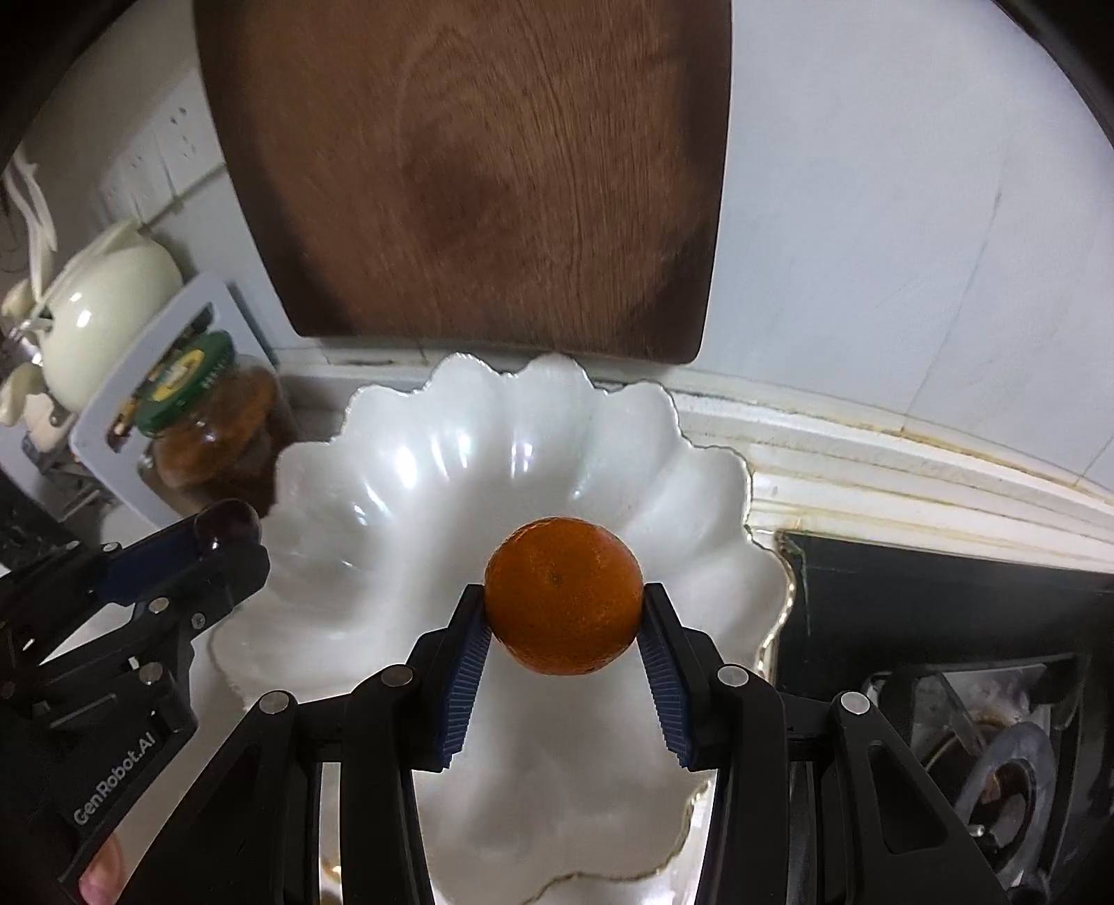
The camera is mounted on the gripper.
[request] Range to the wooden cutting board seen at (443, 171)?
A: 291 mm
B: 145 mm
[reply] B
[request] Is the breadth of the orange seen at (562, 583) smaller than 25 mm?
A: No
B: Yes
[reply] A
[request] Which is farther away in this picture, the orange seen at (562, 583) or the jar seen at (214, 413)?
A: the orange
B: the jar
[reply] B
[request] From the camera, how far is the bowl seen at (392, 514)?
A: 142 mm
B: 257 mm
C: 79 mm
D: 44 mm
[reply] B
